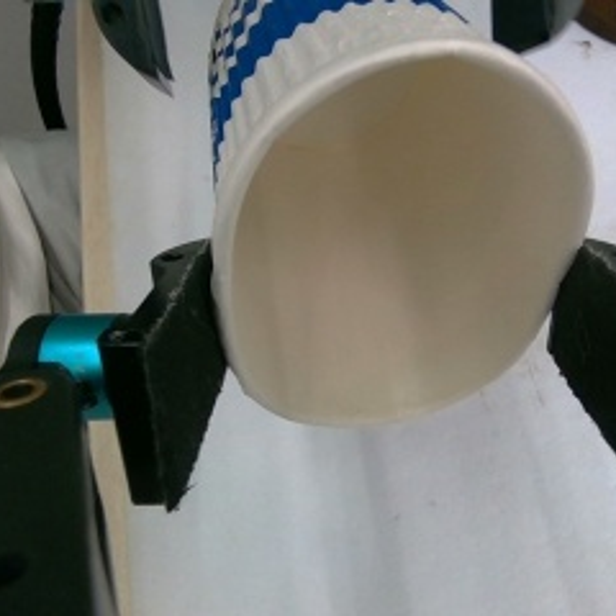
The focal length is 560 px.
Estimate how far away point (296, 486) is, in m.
0.21
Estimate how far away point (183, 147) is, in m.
0.27
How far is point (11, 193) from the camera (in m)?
0.34
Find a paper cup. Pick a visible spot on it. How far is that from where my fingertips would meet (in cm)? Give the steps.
Where the fingertips would meet: at (390, 349), depth ≈ 11.2 cm
Paper cup: at (401, 263), depth ≈ 12.3 cm
Ahead = object depth - fingertip depth = 12.3 - 11.2 = 1.1 cm
Right of the fingertips ≈ 0.3 cm
Down from the fingertips ≈ -1.8 cm
Total distance = √(ahead² + right² + down²) = √(1.1² + 0.3² + (-1.8)²) = 2.1 cm
